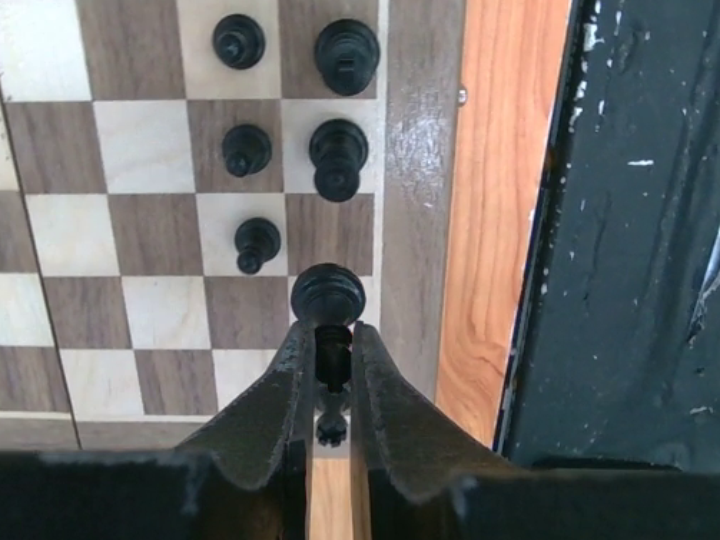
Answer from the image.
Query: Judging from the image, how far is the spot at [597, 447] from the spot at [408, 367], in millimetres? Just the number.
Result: 110
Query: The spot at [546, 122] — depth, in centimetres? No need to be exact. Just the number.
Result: 22
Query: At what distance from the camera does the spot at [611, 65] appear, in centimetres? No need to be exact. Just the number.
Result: 21
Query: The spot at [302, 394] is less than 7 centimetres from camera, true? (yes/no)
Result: no
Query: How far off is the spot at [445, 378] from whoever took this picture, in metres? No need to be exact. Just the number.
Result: 0.27
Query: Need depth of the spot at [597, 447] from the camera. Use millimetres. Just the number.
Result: 285
